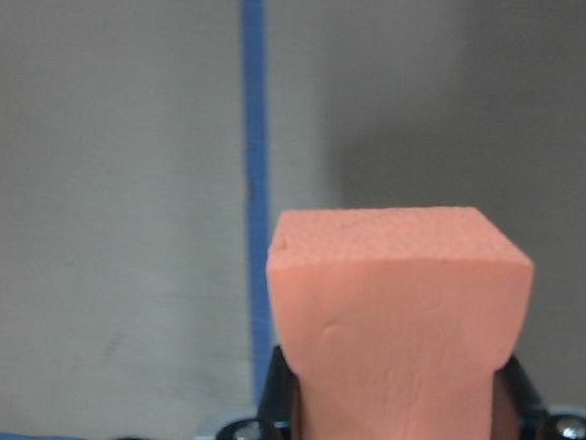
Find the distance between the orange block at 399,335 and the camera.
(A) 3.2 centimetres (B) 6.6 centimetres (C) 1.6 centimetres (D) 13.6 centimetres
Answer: (D)
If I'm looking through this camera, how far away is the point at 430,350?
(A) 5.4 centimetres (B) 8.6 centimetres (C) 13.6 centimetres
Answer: (C)
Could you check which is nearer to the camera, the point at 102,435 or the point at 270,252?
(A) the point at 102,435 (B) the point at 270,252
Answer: (B)
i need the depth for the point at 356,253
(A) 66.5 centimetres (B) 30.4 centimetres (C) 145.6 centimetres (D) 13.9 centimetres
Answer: (D)
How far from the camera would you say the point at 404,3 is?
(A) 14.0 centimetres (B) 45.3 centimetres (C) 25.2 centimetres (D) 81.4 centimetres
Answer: (C)
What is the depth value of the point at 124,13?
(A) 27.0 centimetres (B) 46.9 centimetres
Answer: (A)
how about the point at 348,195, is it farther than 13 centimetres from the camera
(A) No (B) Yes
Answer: (B)
